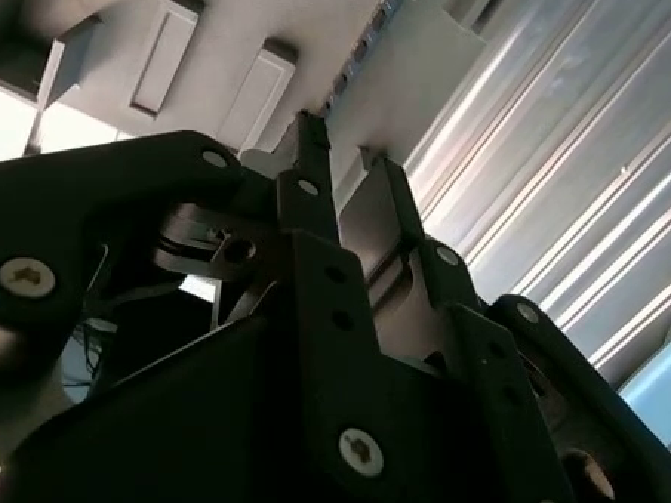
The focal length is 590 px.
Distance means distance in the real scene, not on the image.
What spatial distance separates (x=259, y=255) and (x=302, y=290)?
23 mm

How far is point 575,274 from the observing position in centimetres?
34.8

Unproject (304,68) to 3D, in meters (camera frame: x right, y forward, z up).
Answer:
(-0.014, 0.267, 0.085)

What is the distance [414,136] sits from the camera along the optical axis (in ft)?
0.953

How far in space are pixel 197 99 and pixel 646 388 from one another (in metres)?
0.299

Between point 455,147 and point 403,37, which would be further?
point 455,147

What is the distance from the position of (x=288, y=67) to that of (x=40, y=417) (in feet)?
0.697

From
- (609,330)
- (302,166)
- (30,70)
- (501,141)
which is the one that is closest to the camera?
(302,166)

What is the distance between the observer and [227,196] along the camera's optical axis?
11.1 centimetres

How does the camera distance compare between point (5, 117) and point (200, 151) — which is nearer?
point (200, 151)

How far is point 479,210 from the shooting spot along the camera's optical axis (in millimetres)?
322

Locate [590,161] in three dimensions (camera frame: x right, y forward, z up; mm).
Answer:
(131, 307, 46)

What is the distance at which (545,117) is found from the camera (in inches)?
11.47

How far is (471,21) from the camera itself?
237 mm

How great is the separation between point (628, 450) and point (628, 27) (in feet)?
0.757

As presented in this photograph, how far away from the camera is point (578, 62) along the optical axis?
0.276 m

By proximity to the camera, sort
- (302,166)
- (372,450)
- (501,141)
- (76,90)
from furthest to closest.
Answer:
(501,141), (76,90), (302,166), (372,450)

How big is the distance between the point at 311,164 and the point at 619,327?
306mm

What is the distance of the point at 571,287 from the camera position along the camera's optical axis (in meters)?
0.353

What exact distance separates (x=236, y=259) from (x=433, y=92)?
0.193m

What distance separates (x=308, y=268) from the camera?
9.4 cm

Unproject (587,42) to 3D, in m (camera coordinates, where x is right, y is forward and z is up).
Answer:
(0.116, 0.271, 0.097)

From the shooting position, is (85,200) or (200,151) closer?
(85,200)
